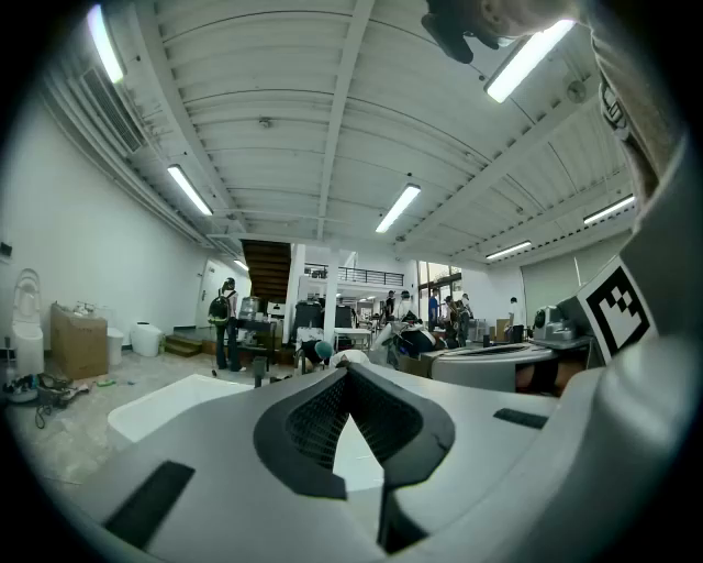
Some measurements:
Operator: Depth to the spot at (349,135), please. Measure in m.
Robot: Roughly 1.41 m.
Operator: Now determine: the spot at (416,291) or the spot at (446,200), which is farther from the camera?
Robot: The spot at (416,291), it's more distant.
Operator: please estimate depth for the spot at (267,224)
Measure in m.
Robot: 3.26 m or so.
Operator: Which of the spot at (321,199) and the spot at (198,272) is at the front, depth-wise?
Robot: The spot at (321,199) is nearer.
Operator: In this photo, does the spot at (354,294) lie less than 11 m from the point the shot was taken from? (Y/N)
Robot: Y
Operator: If you measured straight from the spot at (416,291) to the spot at (354,294) with a ruler, what would you get? Measure in m.
Robot: That's roughly 1.96 m.
